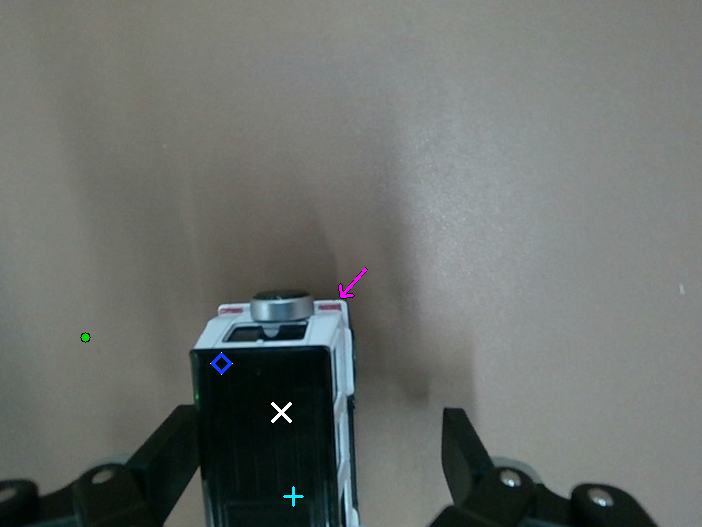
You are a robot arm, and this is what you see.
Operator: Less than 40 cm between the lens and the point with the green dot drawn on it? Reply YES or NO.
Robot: YES
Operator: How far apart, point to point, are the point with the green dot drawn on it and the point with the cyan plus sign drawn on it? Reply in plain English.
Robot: Somewhere around 11 cm.
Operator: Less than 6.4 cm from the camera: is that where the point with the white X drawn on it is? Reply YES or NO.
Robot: NO
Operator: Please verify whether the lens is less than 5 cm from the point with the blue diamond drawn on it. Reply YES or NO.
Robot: NO
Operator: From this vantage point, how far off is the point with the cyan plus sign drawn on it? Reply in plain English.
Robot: The camera is 13 cm from the point with the cyan plus sign drawn on it.
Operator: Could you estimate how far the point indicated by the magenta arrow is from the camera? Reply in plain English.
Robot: Estimated at 17 cm.
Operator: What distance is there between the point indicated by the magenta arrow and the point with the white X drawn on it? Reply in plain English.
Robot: roughly 6 cm
